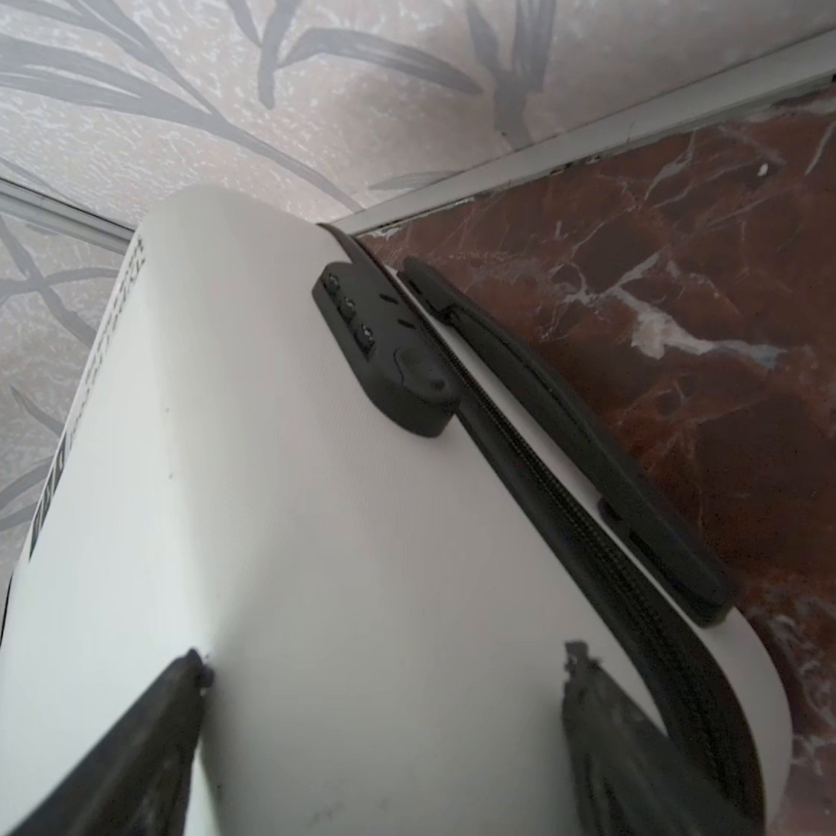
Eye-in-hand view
Q: Compute the lateral displacement of the black lock at 391,353 from the center of the fingertips.
A: Just about 0.7 cm to the right.
Q: How much reach is still needed along the approach axis to get level with the black lock at 391,353?
A: Still 8.3 cm.
Q: Up or down in my own frame, to aim at the black lock at 391,353?
A: Up in the wrist-cam view.
